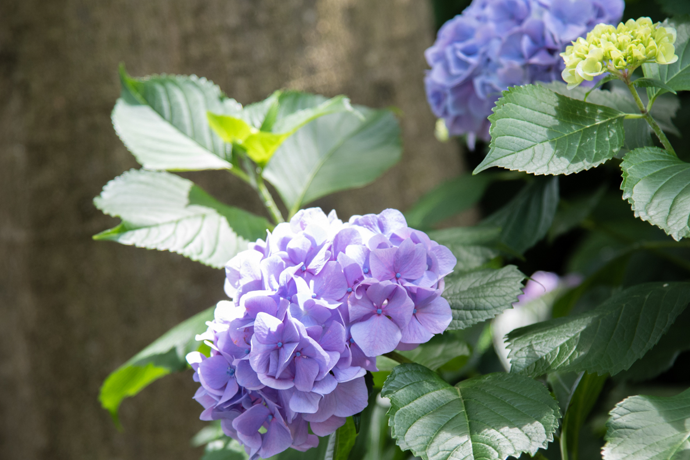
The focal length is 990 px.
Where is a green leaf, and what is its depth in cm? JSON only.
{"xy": [599, 332], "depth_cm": 59.5}
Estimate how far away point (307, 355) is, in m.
0.519
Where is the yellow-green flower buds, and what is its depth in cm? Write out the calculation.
Location: (618, 49)
Endpoints: (567, 63), (674, 35)
Apparent size = √((674 − 567)² + (63 − 35)²) = 111 px
Physical size ≈ 6.5 cm
Distance = focal length × physical size / apparent size = 990 × 6.5 / 111 = 58.0 cm
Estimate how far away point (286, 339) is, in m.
0.516
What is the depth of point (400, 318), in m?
0.534
